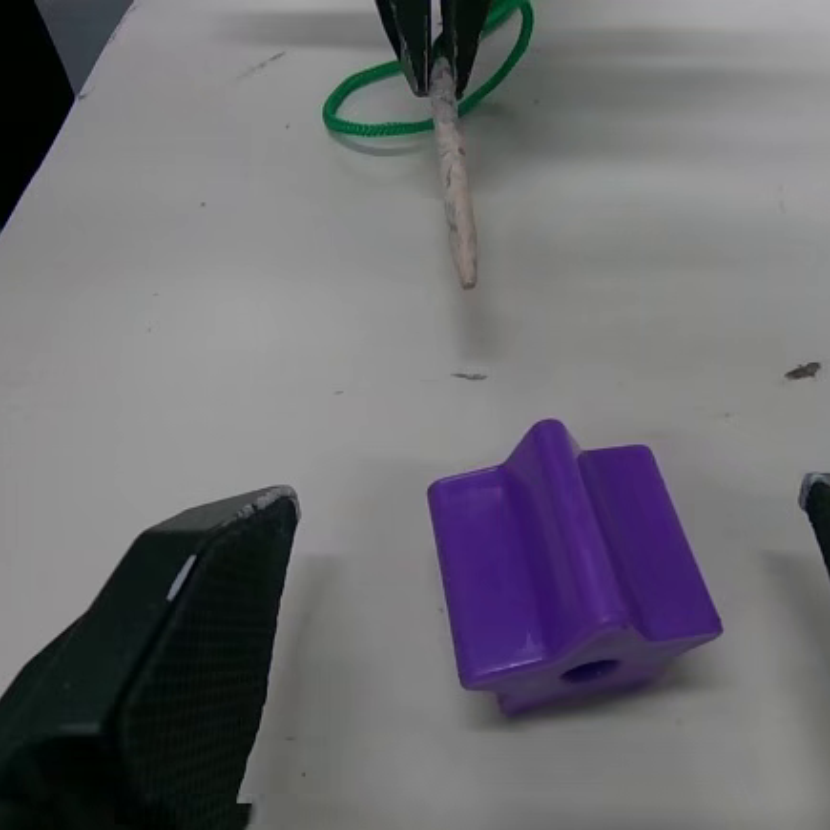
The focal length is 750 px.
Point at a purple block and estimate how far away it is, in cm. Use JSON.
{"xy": [571, 577], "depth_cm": 9.0}
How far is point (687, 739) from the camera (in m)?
0.104
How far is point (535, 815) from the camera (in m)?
0.100
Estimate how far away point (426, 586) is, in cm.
12.0
